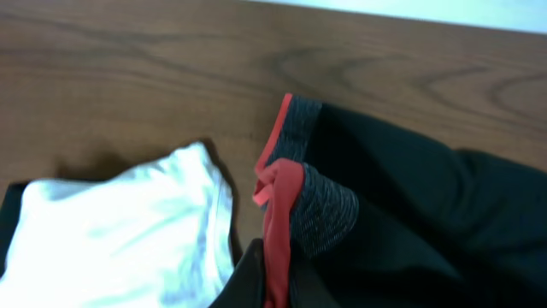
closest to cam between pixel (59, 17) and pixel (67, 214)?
pixel (67, 214)
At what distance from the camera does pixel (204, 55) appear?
37.4 cm
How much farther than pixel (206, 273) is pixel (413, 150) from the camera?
6.0 cm
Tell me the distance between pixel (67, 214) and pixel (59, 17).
32.3 cm
